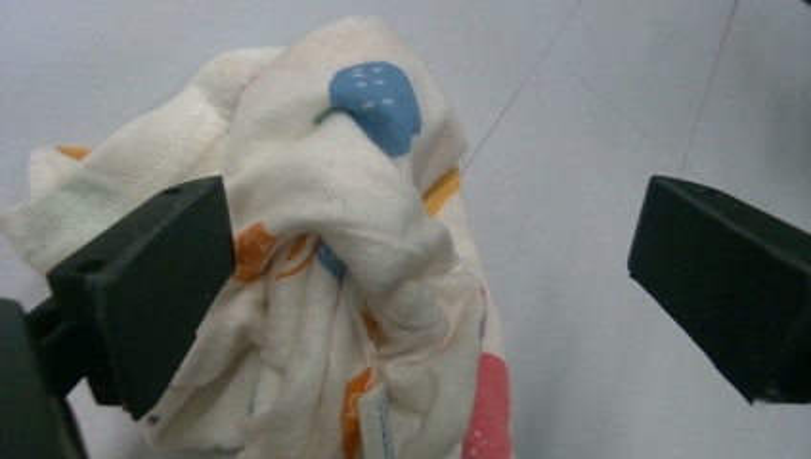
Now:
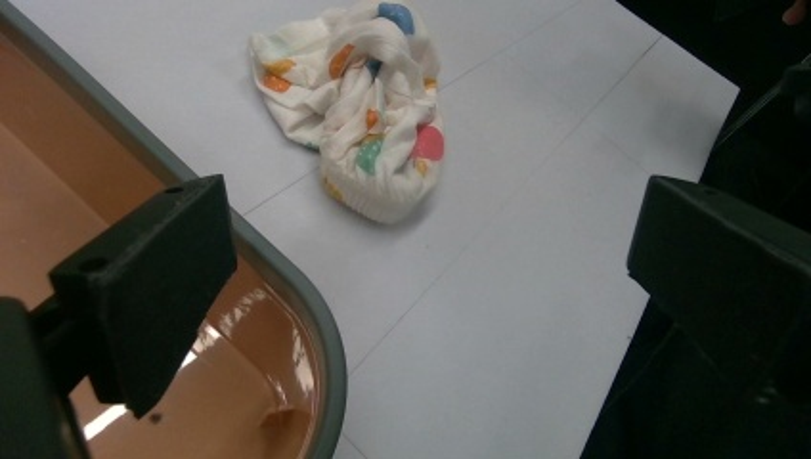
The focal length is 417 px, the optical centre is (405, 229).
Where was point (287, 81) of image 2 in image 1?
hidden
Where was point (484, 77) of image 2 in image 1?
[530, 121]
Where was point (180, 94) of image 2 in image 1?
out of view
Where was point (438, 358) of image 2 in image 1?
out of view
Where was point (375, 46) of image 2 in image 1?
[339, 244]
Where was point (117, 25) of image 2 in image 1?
out of view
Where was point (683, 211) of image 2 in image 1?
on the gripper
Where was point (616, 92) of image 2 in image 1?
[716, 93]
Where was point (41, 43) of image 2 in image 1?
out of view
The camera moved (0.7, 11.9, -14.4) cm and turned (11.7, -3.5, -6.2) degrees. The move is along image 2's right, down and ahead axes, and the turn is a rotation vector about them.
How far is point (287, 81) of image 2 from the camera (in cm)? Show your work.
Same point in image 1: hidden, so can't triangulate
Depth by eye: about 24.8 cm
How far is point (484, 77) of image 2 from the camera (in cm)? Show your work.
Same point in image 1: (530, 121)
Lens distortion: small
Without the rotation = (530, 121) rotated by (-11.7, 3.5, 6.2) degrees = (561, 222)
Shift in y = 222 - 77 = 145 px
Pixels from centre = 222 - 229 = -7 px
Depth = (focal length * move down - pixels from centre * move ahead) / shift = (417 * 11.9 - (-7) * (-14.4)) / 145 = (4962.3 - 100.8) / 145 = 4861.5 / 145 = 33.5 cm
